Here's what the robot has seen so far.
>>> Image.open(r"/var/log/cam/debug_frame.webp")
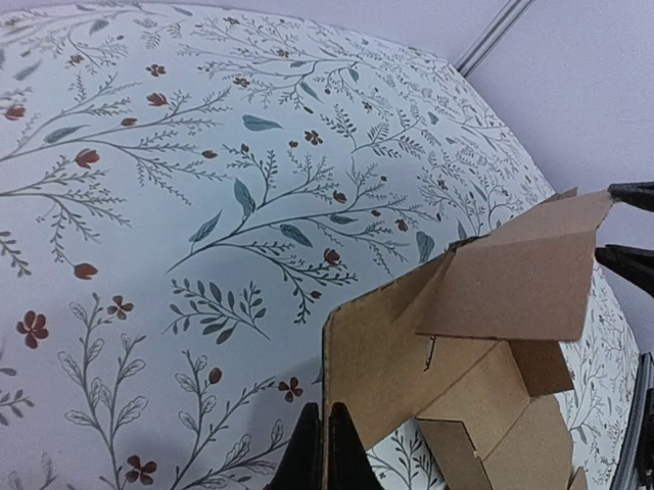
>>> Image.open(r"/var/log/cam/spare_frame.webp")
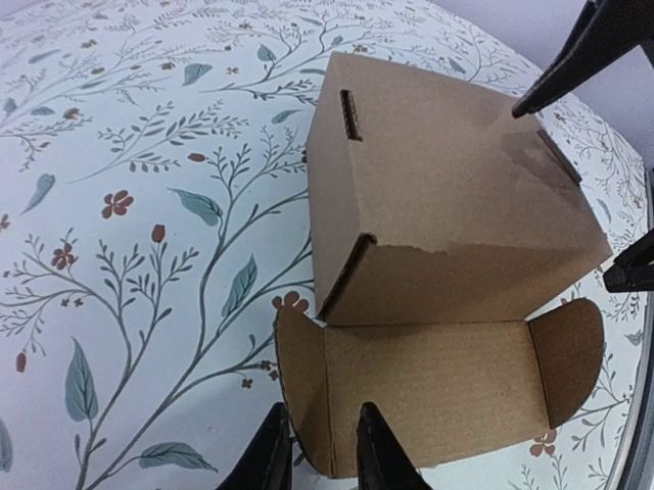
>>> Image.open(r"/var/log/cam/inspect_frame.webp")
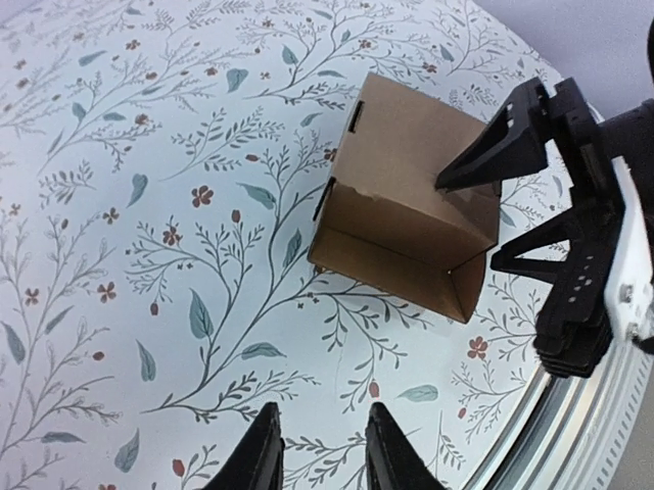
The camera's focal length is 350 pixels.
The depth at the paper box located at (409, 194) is 19.8 centimeters.
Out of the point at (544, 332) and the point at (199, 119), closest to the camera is the point at (544, 332).
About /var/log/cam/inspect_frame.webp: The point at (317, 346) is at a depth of 21.2 centimeters.
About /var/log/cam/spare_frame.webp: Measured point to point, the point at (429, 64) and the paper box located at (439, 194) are 25.6 centimeters apart.
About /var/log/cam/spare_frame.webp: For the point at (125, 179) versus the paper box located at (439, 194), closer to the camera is the paper box located at (439, 194).
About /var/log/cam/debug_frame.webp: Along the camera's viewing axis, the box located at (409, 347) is 13.5 centimeters out.
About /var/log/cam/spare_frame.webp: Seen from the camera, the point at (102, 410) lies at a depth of 9.7 centimeters.
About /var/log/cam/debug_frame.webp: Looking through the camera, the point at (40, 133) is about 16.3 centimeters away.
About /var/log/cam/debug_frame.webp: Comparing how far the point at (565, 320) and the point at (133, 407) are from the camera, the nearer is the point at (565, 320).
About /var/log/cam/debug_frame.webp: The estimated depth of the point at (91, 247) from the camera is 15.1 centimeters.
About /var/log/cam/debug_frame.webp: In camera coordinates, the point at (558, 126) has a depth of 55.3 centimeters.
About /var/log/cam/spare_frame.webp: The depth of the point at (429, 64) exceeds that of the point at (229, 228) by 14.5 centimeters.
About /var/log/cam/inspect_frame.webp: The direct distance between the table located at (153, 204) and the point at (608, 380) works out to 43.3 centimeters.
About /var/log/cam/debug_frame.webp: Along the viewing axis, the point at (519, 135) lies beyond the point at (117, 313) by 48.1 centimeters.
